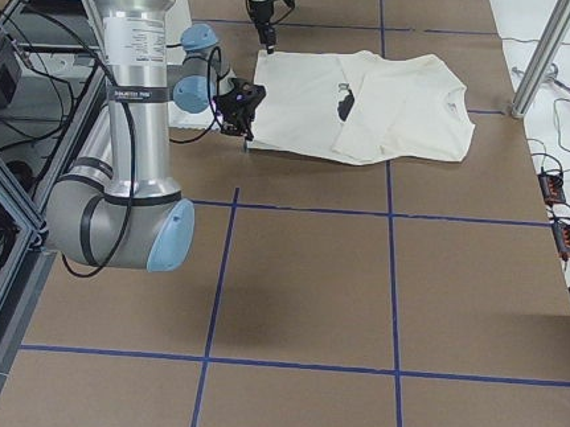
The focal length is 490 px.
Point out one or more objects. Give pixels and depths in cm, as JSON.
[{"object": "small orange-black electronics module", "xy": [552, 187], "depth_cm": 138.2}, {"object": "white-tipped reacher grabber stick", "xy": [553, 73], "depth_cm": 169.6}]
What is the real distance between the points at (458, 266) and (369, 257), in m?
0.209
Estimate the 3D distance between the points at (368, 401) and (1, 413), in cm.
72.2
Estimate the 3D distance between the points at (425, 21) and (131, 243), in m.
1.416
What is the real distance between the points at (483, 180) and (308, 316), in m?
0.613
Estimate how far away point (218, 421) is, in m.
0.954
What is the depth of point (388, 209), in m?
1.251
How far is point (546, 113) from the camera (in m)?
1.608
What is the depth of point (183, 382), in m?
0.997
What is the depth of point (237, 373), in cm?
100.6
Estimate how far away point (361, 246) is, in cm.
118.5
